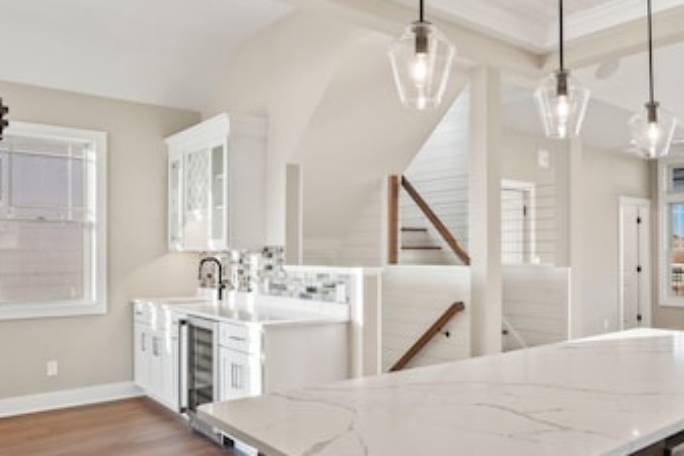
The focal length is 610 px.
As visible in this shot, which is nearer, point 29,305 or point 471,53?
point 471,53

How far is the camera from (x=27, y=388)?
5496mm

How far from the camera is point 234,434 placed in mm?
1508

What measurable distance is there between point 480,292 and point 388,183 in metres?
2.31

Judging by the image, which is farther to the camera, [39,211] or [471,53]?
[39,211]

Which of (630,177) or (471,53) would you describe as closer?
(471,53)

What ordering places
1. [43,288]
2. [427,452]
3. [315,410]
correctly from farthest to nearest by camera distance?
[43,288] → [315,410] → [427,452]

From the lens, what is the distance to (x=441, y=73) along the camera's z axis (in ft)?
6.79

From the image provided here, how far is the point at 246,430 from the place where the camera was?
150 cm

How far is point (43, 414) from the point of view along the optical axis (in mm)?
5388

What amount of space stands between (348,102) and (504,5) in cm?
162

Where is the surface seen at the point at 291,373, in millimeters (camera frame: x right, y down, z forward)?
(-307, 963, 4042)

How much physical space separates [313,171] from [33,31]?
2301 millimetres

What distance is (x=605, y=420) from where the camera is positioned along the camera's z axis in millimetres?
1457

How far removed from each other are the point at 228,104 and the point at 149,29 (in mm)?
949

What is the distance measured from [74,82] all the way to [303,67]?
84.7 inches

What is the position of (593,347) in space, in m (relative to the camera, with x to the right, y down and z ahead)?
(1.11, 0.53, 2.50)

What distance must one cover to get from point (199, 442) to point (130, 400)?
165 centimetres

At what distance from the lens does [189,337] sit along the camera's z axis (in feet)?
15.7

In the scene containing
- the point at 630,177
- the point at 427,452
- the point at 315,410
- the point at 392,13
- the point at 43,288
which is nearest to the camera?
the point at 427,452

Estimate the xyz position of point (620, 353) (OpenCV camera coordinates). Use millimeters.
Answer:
(1148, 519, 2335)

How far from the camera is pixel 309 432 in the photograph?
146 centimetres

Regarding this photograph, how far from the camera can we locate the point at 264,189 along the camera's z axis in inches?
209
